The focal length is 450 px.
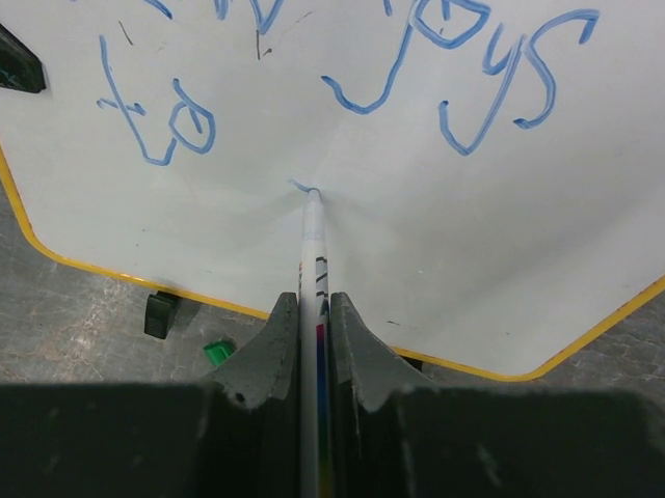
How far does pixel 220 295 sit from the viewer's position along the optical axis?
0.249 meters

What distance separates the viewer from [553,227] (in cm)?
18.5

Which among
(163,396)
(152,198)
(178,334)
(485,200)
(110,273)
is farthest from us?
(178,334)

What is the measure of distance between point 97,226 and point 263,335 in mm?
158

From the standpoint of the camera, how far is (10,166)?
198 mm

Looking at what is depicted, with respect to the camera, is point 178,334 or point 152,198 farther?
point 178,334

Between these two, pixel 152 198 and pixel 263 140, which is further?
pixel 152 198

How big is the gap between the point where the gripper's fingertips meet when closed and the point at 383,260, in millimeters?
71

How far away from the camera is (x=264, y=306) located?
9.87 inches

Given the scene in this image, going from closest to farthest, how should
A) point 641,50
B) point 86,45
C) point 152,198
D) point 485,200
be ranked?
point 641,50 < point 86,45 < point 485,200 < point 152,198

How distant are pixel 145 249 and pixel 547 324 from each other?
210mm

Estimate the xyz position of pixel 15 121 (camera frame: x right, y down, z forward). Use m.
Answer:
(-0.131, -0.052, 0.180)

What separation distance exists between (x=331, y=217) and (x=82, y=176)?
0.373ft

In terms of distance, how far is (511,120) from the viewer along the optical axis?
15.4 centimetres

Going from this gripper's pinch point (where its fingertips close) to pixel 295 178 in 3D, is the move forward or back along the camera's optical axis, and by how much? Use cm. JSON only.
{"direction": "forward", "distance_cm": 3.5}

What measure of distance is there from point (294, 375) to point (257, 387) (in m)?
0.021

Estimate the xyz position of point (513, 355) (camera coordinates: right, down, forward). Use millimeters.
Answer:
(102, 60, 254)

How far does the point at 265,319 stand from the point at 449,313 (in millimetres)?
103

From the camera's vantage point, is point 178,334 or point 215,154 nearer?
point 215,154

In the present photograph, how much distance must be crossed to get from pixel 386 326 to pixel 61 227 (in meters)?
0.178

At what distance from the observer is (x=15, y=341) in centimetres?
26.0

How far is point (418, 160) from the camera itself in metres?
0.170

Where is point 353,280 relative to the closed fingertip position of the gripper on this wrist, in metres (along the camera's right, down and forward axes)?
(0.015, -0.002, 0.076)

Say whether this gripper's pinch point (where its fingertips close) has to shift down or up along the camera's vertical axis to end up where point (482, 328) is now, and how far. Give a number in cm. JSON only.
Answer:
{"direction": "down", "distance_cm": 2.5}

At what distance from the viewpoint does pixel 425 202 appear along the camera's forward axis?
0.605ft

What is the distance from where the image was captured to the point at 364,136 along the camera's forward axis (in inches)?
6.52

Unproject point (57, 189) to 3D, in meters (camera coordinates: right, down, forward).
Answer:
(-0.128, -0.028, 0.205)
